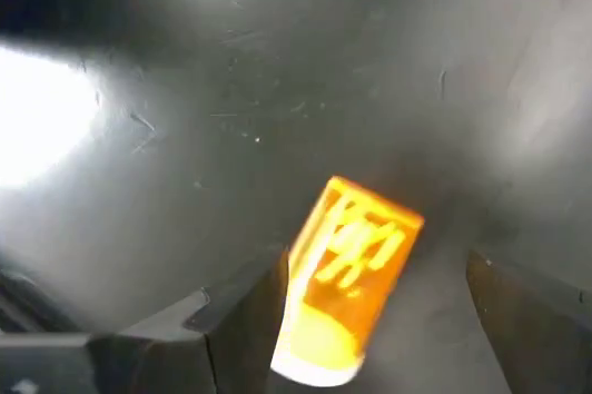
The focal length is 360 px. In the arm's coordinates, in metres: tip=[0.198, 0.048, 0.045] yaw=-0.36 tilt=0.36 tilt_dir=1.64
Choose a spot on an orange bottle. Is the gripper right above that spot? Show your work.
Orange bottle: at (359, 232)
Going straight down, the gripper lands at: (382, 254)
Error right in the picture ≈ -0.007 m
Error up in the picture ≈ 0.007 m
Picture right, in the arm's axes = (cos(yaw), sin(yaw)) = (cos(-0.36), sin(-0.36)) = (0.936, -0.352)
Picture up, in the arm's axes = (-sin(yaw), cos(yaw)) = (0.352, 0.936)
Move = error right × picture right + error up × picture up = -0.007 × (0.936, -0.352) + 0.007 × (0.352, 0.936) = (-0.004, 0.009) m
Goal = tip + move = (0.198, 0.048) + (-0.004, 0.009) = (0.194, 0.057) m
Distance to move = √((-0.004)² + 0.009²) = 0.010 m
Lined up (within 0.02 m)? 0.010 < 0.02, so yes
